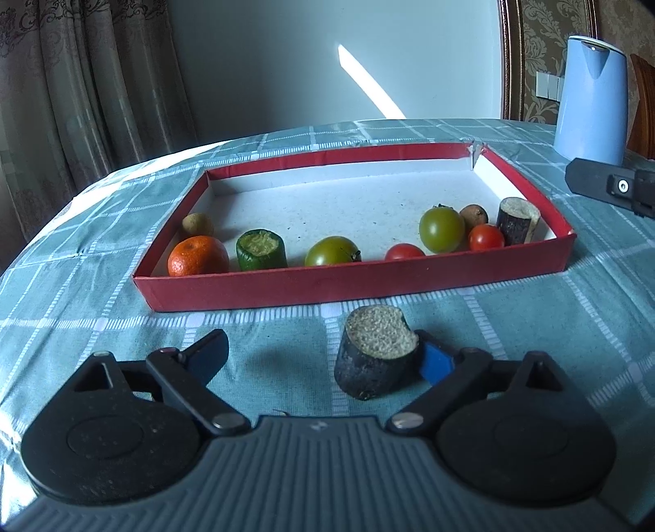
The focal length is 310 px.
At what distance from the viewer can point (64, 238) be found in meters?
0.33

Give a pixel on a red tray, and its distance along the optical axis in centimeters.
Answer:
(352, 282), 17.6 centimeters

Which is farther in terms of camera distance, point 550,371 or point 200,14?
point 200,14

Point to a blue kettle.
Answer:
[592, 102]

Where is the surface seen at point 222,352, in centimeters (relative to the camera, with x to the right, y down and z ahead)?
(-4.3, 4.2, 12.8)

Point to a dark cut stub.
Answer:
[518, 220]

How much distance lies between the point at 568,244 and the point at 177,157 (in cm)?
62.1

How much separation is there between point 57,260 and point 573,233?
53.1 cm

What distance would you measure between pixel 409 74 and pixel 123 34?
105.8 centimetres

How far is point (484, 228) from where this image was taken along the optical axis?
0.20 meters

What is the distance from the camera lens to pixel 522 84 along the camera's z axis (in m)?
0.70

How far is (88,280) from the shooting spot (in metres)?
0.24

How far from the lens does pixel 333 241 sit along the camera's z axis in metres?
0.18

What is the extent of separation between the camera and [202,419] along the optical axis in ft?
0.20

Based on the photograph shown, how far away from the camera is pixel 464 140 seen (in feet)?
1.39

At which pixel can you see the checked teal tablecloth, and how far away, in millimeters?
(82, 295), 224 millimeters

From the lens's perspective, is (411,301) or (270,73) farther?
(270,73)

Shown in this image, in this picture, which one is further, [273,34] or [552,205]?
[273,34]

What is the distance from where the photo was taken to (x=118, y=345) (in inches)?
6.88

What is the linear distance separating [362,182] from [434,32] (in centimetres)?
87.7

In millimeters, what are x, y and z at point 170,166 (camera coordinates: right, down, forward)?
(-270, -169, 494)
